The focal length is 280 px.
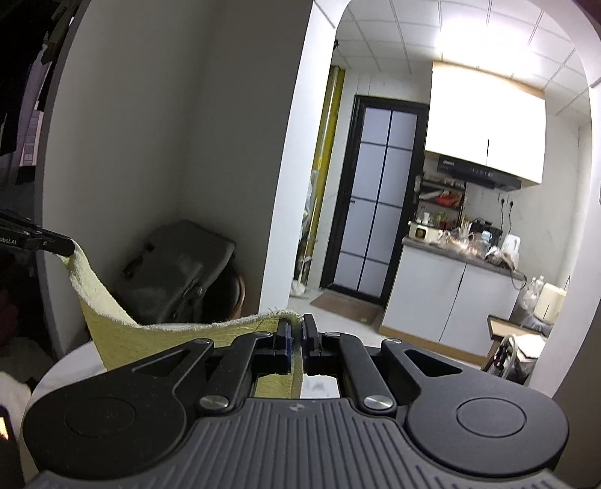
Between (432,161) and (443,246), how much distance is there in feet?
2.671

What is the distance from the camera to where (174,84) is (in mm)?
877

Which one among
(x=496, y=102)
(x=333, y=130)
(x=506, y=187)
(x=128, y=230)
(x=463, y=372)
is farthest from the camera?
(x=333, y=130)

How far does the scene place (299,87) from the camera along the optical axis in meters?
0.841

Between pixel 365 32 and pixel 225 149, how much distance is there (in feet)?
5.121

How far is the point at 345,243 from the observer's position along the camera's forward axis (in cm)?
270.1

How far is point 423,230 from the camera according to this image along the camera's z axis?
188.6cm

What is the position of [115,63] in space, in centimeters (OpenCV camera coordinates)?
(-61.9, -65.1, 62.1)

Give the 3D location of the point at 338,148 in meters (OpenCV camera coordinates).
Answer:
(0.387, -1.028, 2.532)

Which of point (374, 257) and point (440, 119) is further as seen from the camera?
point (374, 257)

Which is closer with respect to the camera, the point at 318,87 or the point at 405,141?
the point at 318,87

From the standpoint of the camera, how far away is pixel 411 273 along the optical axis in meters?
1.914

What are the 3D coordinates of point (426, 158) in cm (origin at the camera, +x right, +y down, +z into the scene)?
(112.9, -84.9, 216.2)

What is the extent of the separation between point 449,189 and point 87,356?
2.473 m

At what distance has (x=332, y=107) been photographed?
239.4 cm

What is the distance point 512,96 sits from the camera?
4.513ft

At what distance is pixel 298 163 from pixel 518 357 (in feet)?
3.963

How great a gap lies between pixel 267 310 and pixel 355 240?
5.684 ft

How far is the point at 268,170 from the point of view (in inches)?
36.00

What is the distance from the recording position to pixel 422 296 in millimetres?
1903

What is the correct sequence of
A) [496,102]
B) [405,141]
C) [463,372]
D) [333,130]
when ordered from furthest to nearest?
[333,130]
[405,141]
[496,102]
[463,372]

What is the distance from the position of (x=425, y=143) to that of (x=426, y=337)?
147.9 centimetres

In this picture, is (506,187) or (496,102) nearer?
(496,102)
